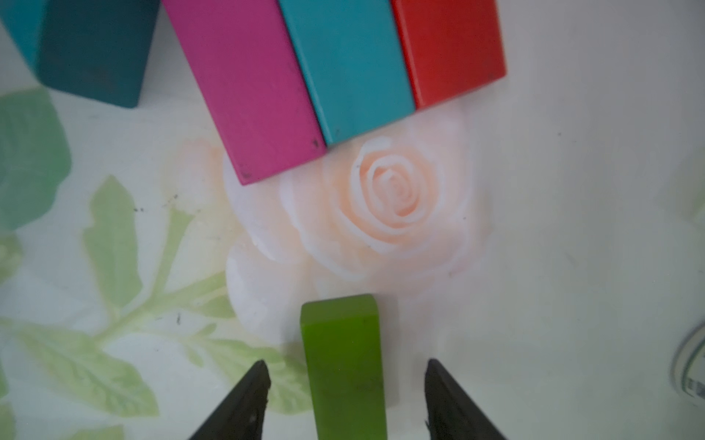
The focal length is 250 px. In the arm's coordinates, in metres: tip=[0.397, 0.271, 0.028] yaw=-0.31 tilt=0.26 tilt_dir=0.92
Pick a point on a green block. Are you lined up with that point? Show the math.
Green block: pixel (342, 343)
Going straight down, the gripper lands at: (346, 363)
Error right in the image ≈ -0.002 m
Error up in the image ≈ 0.009 m
Image right, in the arm's axes = (cos(yaw), sin(yaw)) = (cos(-0.31), sin(-0.31)) = (0.952, -0.305)
Image up, in the arm's axes = (-sin(yaw), cos(yaw)) = (0.305, 0.952)
Move = error right × image right + error up × image up = -0.002 × (0.952, -0.305) + 0.009 × (0.305, 0.952) = (0.001, 0.009) m
New position = tip + move = (0.397, 0.271) + (0.001, 0.009) = (0.398, 0.280) m
Length of the move = √(0.001² + 0.009²) = 0.009 m
Lined up (within 0.02 m)? 0.009 < 0.02, so yes
